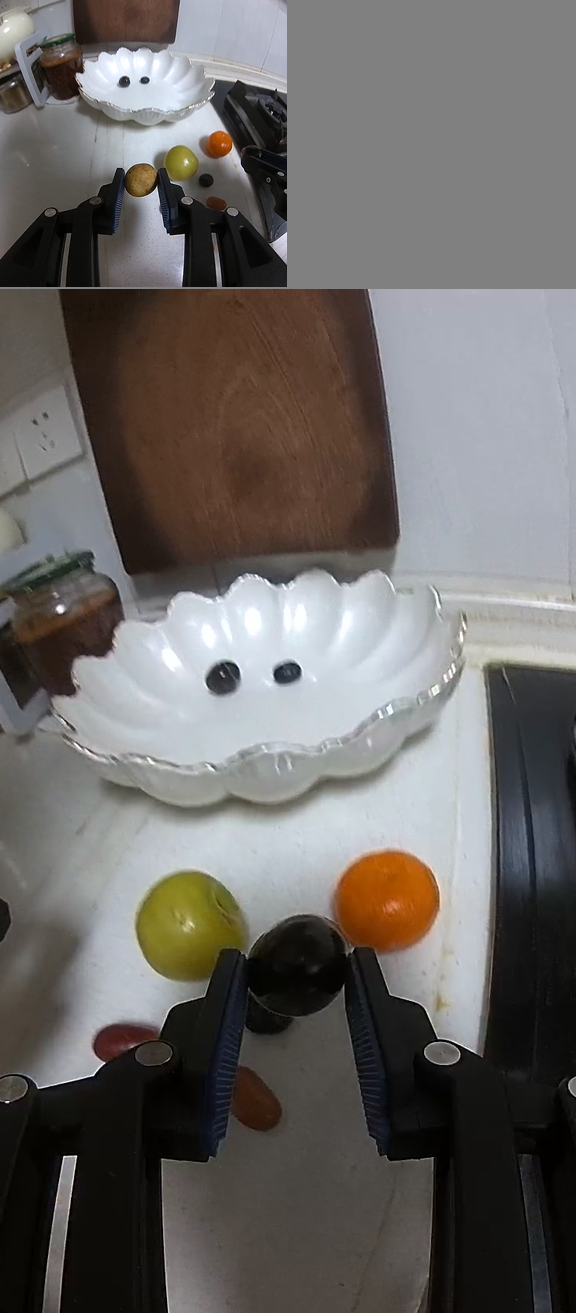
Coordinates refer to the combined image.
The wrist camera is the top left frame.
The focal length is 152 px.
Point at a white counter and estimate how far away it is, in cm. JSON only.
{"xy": [43, 168], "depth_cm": 20.9}
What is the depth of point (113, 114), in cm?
22.3
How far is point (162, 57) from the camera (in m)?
0.382
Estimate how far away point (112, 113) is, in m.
0.222
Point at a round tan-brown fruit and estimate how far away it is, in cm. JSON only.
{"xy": [141, 183], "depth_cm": 10.6}
